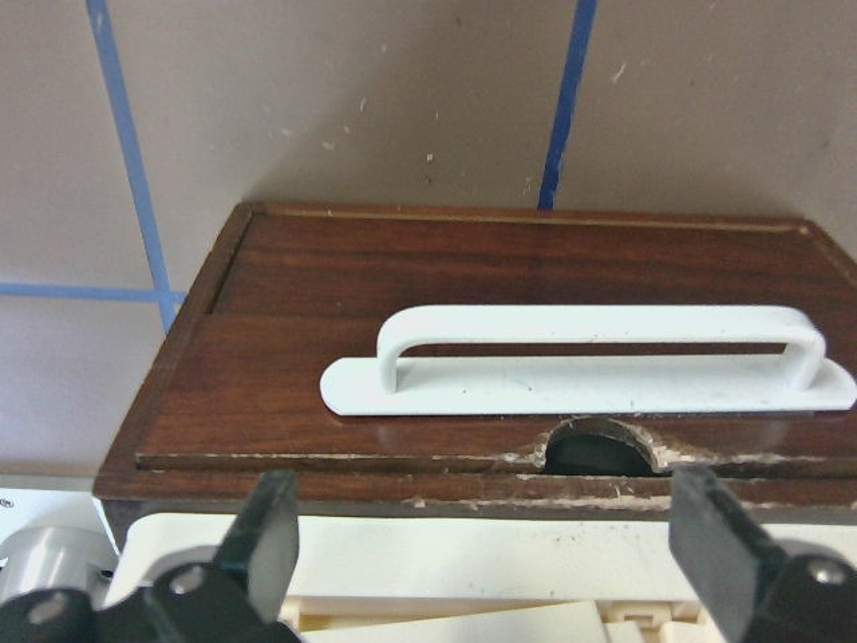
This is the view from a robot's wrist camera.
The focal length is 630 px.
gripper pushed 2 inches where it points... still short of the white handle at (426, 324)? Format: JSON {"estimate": true}
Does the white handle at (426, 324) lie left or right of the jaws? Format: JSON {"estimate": "left"}
